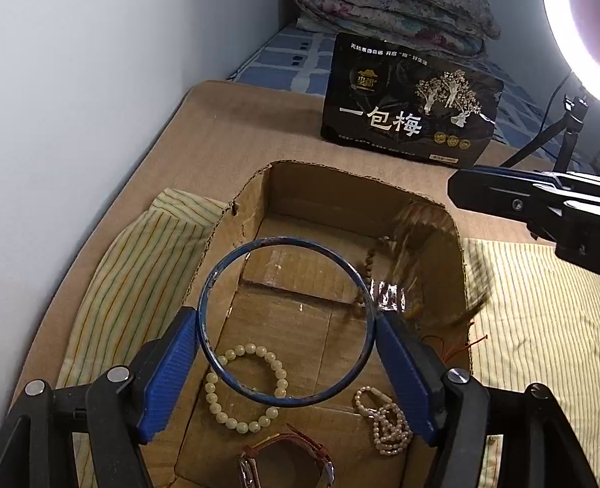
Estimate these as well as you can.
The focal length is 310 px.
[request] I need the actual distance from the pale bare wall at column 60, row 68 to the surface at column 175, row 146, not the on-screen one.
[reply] 0.188 m
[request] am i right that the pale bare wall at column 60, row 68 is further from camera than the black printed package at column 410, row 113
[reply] nope
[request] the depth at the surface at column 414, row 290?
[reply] 0.254 m
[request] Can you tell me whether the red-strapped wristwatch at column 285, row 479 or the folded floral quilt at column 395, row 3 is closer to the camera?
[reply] the red-strapped wristwatch
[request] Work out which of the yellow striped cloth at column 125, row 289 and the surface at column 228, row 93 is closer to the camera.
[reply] the yellow striped cloth at column 125, row 289
